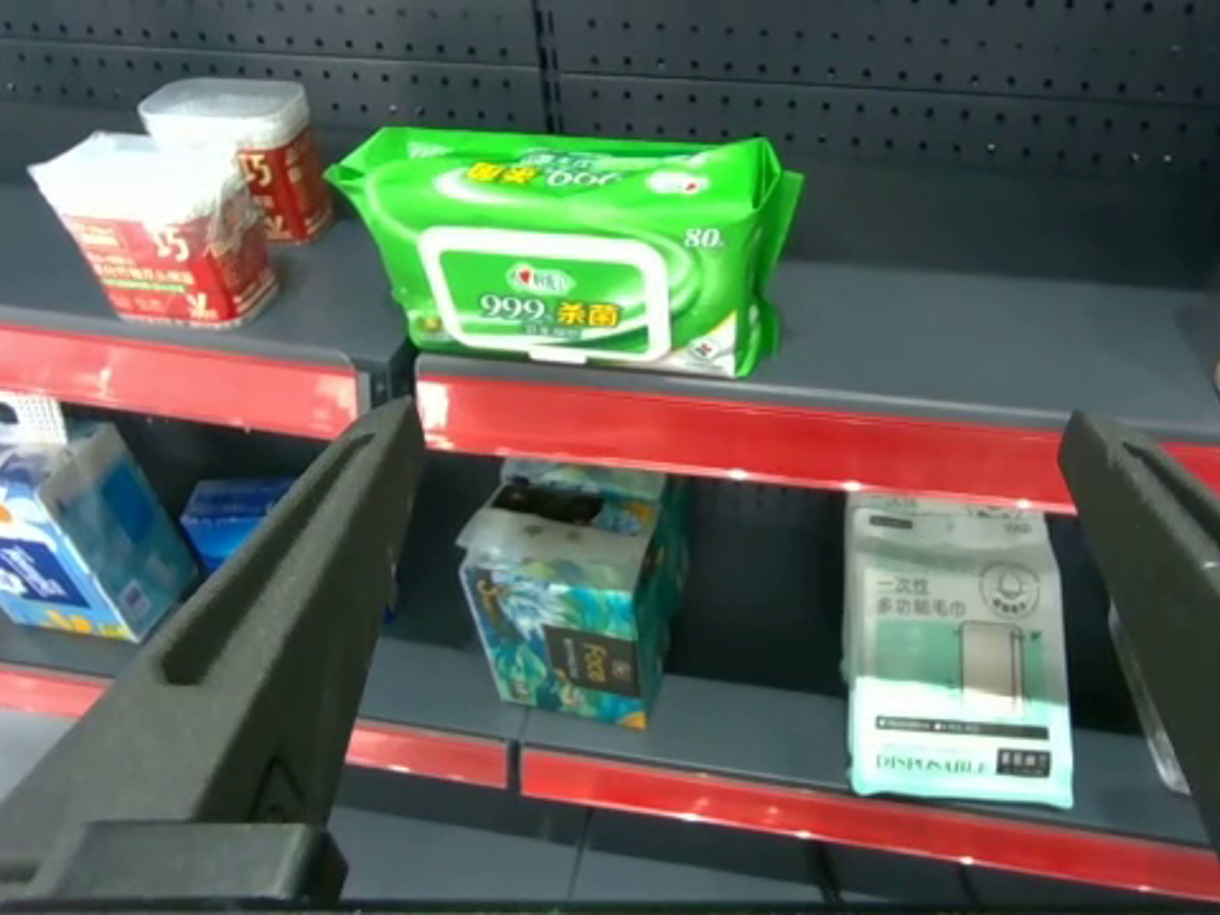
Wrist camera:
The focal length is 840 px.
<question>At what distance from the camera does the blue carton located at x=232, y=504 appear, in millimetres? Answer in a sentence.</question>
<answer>From where the picture was taken, the blue carton located at x=232, y=504 is about 697 millimetres away.</answer>
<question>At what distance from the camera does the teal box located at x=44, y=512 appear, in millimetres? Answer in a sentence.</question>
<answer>From where the picture was taken, the teal box located at x=44, y=512 is about 625 millimetres away.</answer>
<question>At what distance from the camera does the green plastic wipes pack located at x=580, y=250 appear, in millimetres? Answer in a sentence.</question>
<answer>From where the picture was taken, the green plastic wipes pack located at x=580, y=250 is about 361 millimetres away.</answer>
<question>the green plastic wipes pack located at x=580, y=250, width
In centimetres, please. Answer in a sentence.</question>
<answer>The green plastic wipes pack located at x=580, y=250 measures 10.3 centimetres across.</answer>
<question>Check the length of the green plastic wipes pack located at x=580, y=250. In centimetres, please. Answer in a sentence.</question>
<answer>Physically, the green plastic wipes pack located at x=580, y=250 is about 18.1 centimetres in length.</answer>
